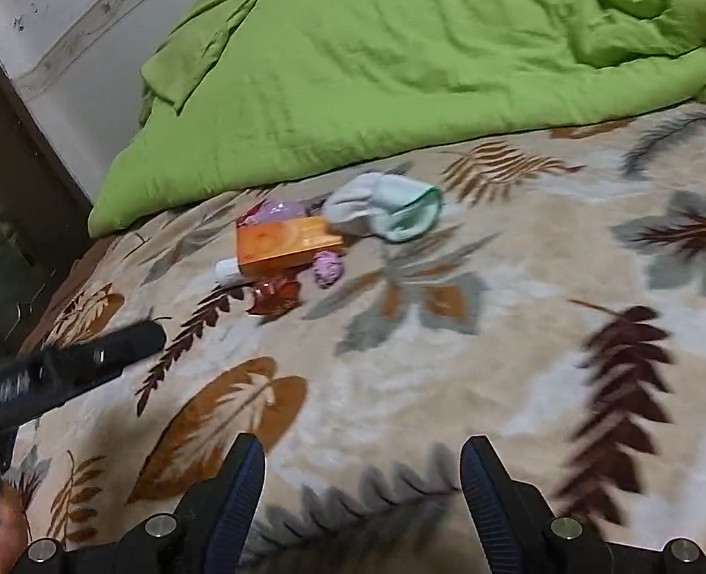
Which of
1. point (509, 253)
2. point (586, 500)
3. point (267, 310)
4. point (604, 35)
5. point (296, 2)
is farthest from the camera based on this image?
point (296, 2)

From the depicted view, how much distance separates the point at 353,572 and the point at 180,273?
399mm

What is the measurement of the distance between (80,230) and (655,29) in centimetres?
144.6

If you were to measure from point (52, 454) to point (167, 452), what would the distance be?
0.618 feet

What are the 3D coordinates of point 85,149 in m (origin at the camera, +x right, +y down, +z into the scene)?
(-0.847, -0.460, 1.116)

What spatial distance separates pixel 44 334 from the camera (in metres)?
0.599

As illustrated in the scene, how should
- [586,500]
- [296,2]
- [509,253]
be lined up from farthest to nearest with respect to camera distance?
[296,2], [509,253], [586,500]

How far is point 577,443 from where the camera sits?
18.5cm

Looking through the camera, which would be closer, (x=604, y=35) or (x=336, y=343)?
(x=336, y=343)

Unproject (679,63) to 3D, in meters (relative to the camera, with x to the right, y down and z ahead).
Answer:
(0.421, -0.311, 0.379)

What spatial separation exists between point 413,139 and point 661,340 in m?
0.403

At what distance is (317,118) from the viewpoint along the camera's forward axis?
574 mm

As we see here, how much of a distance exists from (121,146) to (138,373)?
101.9 cm

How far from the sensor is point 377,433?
0.240 meters

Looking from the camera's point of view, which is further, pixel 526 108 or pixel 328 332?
pixel 526 108

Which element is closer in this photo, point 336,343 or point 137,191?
point 336,343

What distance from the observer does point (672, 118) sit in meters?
0.392

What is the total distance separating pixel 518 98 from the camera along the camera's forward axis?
469 mm

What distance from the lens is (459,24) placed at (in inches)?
21.07

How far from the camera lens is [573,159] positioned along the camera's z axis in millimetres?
390

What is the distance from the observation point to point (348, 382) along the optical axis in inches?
11.05

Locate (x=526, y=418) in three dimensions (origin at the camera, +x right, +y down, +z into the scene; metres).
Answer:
(0.094, 0.069, 0.209)

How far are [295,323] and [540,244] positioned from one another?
211mm
